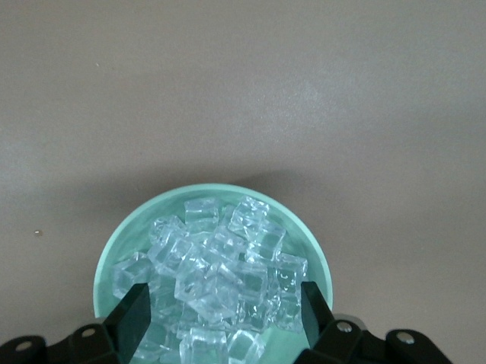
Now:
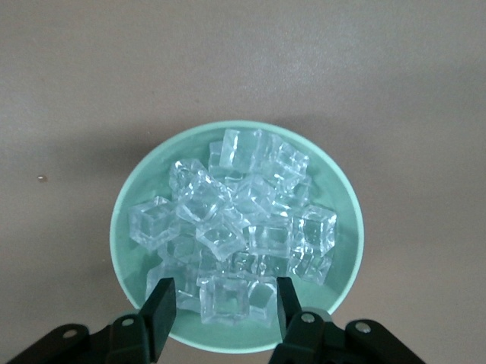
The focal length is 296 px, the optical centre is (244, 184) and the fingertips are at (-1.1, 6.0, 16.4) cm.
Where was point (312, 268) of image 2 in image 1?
[290, 316]
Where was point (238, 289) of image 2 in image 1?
[217, 341]
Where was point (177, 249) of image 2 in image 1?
[159, 301]
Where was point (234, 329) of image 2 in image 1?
out of view
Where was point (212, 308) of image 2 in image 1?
[192, 361]
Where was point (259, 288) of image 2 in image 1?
[239, 339]
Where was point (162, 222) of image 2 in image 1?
[143, 277]
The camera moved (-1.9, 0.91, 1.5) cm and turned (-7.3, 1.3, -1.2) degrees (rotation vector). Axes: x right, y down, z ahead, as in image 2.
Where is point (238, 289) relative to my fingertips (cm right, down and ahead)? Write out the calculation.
Match in image 1: (217, 341)
Lens distortion: small
Corrected for the turn = (217, 341) rotated by (7.3, -1.3, 1.2) degrees = (209, 295)
Parallax in x = 209 − 238 = -29 px
Pixels from centre = 209 − 244 = -35 px
Depth = (focal length × move right − pixels from centre × move ahead) / parallax = (296 × (-1.9) − (-35) × 1.5) / (-29) = (-562.4 − (-52.5)) / (-29) = -509.9 / (-29) = 17.6 cm
Right of the camera = (x − centre x) × depth / focal length = (238 − 244) × 17.6 / 296 = -0.4 cm
Down from the camera = (y − centre y) × depth / focal length = (289 − 184) × 17.6 / 296 = 6.2 cm
Offset = (right, down, depth) − fingertips = (-0.4, 6.2, 17.6) − (-1.1, 6.0, 16.4) = (0.7, 0.2, 1.2) cm
Would closing now pinch that exact spot? maybe
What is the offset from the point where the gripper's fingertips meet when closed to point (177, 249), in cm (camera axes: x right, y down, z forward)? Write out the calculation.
Match in image 1: (159, 301)
Lens distortion: small
Corrected for the turn = (159, 301) rotated by (7.3, -1.3, 1.2) degrees = (153, 258)
Parallax in x = 153 − 177 = -24 px
Pixels from centre = 153 − 244 = -91 px
Depth = (focal length × move right − pixels from centre × move ahead) / parallax = (296 × (-1.9) − (-91) × 1.5) / (-24) = (-562.4 − (-136.5)) / (-24) = -425.9 / (-24) = 17.7 cm
Right of the camera = (x − centre x) × depth / focal length = (177 − 244) × 17.7 / 296 = -4.0 cm
Down from the camera = (y − centre y) × depth / focal length = (249 − 184) × 17.7 / 296 = 3.9 cm
Offset = (right, down, depth) − fingertips = (-4.0, 3.9, 17.7) − (-1.1, 6.0, 16.4) = (-2.9, -2.1, 1.3) cm
Would closing now pinch that exact spot? no
